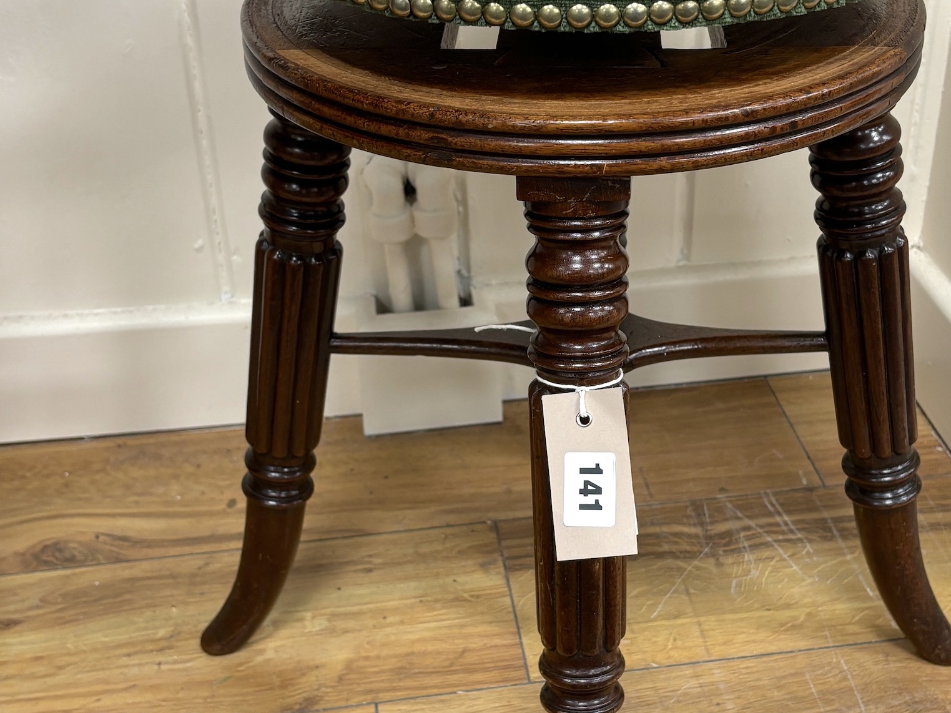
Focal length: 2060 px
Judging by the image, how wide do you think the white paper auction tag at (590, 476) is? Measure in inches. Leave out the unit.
1.5
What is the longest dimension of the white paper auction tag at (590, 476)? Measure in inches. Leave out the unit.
3.1
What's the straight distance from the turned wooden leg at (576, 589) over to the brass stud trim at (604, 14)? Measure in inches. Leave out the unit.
11.3
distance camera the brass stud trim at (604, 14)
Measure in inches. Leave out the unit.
35.1
